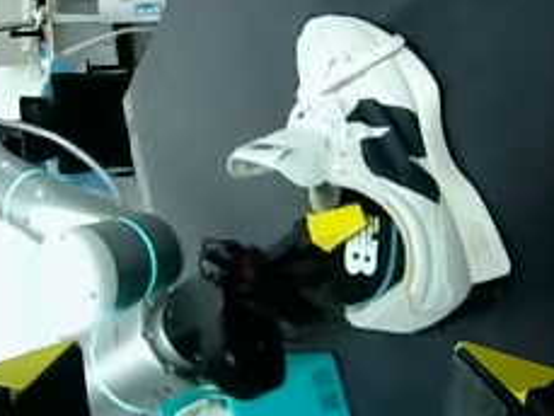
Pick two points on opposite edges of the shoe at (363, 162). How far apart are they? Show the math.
Real span: about 20.5 cm
Opposite edges: (300, 84), (468, 294)
Span in pixels = sqrt((468 - 300)^2 + (294 - 84)^2) = 269 px
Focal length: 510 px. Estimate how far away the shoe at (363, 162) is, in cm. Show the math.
Distance from the camera = focal length * real span / span in pixels = 510 * 20.5 / 269 = 38.9 cm
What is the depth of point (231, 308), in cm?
36.6
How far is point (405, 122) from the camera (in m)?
0.372
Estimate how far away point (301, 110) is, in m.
0.390
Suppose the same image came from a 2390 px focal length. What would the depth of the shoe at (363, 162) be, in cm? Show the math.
Distance from the camera = focal length * real span / span in pixels = 2390 * 20.5 / 269 = 182.1 cm
